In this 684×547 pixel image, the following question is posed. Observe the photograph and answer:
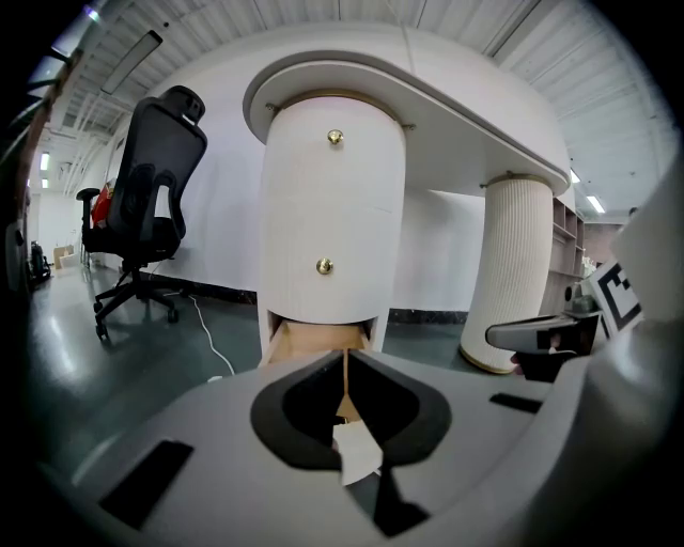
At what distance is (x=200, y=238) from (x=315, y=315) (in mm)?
1086

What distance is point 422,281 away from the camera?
78.4 centimetres

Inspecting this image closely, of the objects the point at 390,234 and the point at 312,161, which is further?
the point at 390,234

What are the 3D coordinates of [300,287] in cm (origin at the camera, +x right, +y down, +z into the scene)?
(-7.3, 2.4, 27.3)

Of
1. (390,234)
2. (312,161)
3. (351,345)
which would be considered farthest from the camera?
(351,345)

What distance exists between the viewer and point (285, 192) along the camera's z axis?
0.250 m

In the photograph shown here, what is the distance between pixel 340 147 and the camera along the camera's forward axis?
0.738ft

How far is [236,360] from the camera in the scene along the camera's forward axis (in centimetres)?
45.3

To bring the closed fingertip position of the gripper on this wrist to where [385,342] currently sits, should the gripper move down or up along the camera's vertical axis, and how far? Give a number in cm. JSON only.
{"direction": "down", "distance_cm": 23.5}

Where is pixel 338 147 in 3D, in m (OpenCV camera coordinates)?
(-0.008, -0.208, 0.225)

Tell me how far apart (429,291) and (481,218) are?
51.2 centimetres

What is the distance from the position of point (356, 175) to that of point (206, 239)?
1.068 meters

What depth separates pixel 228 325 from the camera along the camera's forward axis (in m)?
0.644

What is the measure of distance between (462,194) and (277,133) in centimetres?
89.7

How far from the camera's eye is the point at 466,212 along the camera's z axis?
70.6 centimetres

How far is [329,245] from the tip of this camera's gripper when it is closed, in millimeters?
180

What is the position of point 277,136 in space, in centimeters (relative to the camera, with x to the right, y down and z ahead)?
(-12.9, -27.2, 24.6)

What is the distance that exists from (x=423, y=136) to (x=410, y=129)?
42 millimetres

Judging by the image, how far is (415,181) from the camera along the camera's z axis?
62.7 cm

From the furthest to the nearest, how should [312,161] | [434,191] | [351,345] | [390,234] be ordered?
1. [434,191]
2. [351,345]
3. [390,234]
4. [312,161]

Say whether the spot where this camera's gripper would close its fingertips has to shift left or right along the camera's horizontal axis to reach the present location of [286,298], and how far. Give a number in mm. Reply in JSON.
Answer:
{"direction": "left", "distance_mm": 112}

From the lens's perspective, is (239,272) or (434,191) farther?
(239,272)

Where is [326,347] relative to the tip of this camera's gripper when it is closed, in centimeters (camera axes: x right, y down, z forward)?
(-5.6, 15.9, 33.0)

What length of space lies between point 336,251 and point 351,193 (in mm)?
99

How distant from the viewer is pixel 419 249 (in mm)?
759

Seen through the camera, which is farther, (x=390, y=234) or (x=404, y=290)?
(x=404, y=290)

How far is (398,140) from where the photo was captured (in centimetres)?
26.4
